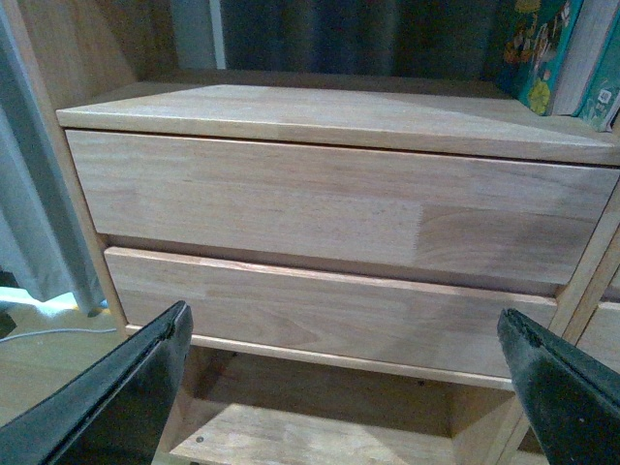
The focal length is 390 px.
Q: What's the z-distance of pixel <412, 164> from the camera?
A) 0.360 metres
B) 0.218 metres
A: A
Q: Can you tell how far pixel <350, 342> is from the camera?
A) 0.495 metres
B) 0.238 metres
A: A
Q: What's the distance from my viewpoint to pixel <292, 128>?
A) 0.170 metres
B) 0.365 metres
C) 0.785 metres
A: B
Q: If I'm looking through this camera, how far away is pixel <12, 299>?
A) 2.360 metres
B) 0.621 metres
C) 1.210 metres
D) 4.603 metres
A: C
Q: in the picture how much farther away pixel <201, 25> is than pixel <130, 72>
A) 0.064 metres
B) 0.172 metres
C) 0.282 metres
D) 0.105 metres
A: B
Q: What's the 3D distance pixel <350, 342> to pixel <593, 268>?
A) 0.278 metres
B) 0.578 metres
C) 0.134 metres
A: A
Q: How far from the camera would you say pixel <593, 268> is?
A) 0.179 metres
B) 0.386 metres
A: B
